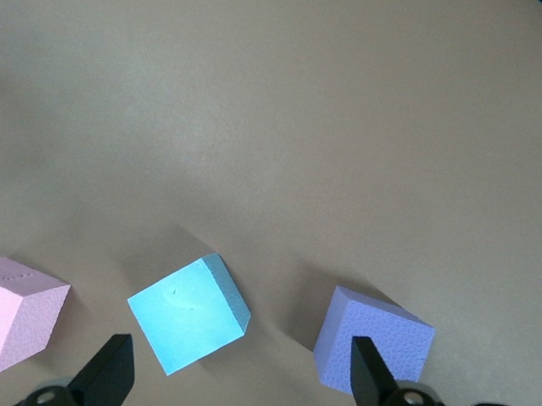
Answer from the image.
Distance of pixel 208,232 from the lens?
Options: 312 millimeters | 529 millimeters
312 millimeters
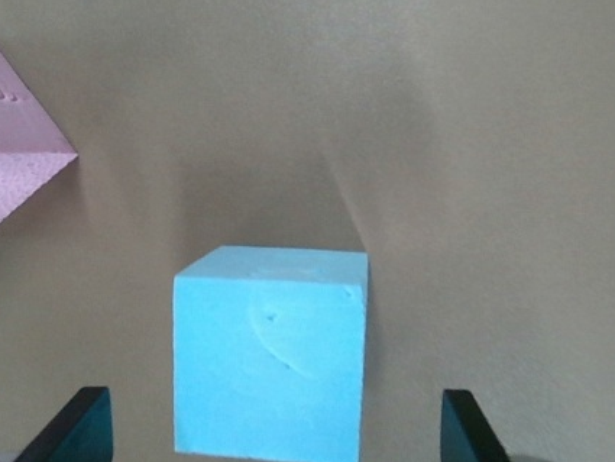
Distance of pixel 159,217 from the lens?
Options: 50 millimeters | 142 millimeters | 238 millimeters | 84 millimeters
238 millimeters
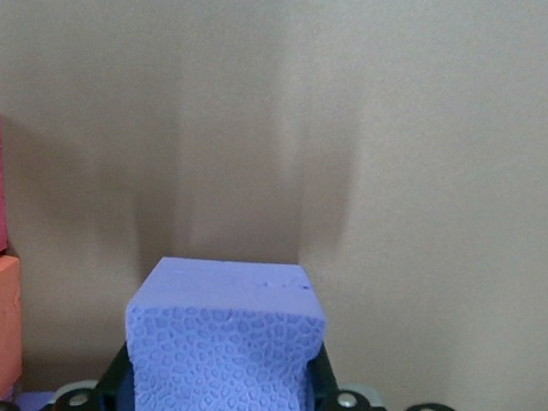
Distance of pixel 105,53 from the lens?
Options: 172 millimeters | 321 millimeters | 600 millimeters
172 millimeters
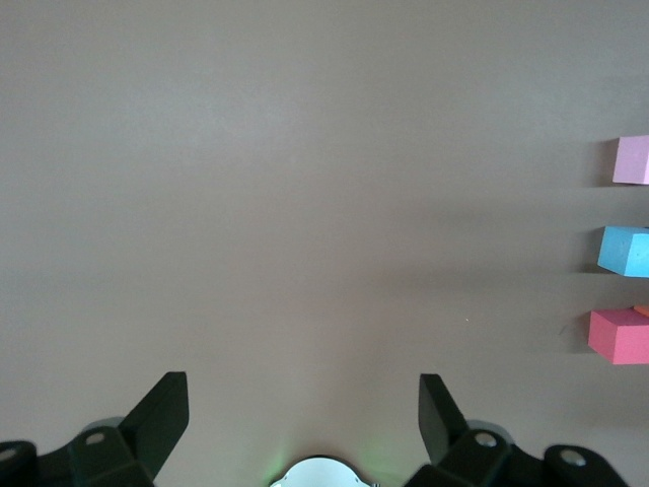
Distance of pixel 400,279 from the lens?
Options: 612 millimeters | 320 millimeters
612 millimeters
